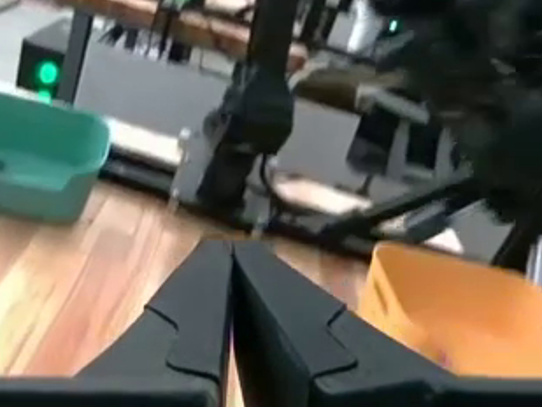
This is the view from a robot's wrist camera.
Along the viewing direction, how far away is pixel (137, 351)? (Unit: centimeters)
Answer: Its depth is about 6.2 centimeters.
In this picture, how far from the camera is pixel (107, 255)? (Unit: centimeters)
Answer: It's roughly 57.5 centimeters from the lens.
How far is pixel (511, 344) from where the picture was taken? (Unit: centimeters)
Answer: It's 66.2 centimeters away.
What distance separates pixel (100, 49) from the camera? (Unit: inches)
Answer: Approximately 62.8 inches.
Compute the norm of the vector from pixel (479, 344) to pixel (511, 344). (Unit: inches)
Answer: Estimated: 1.2 inches.
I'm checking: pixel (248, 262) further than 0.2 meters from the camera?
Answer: No.
